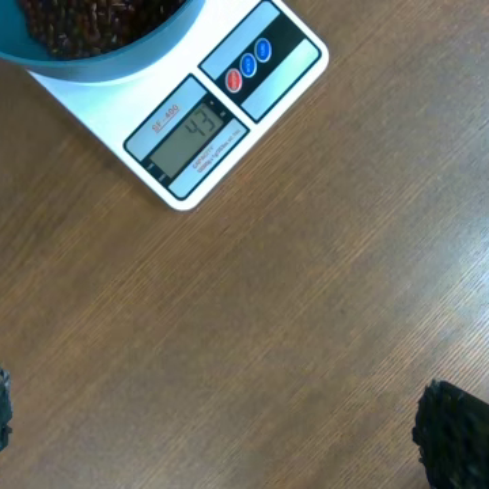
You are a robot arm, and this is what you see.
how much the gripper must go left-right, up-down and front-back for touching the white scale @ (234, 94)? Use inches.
0.4 to the right, 1.3 up, 9.5 forward
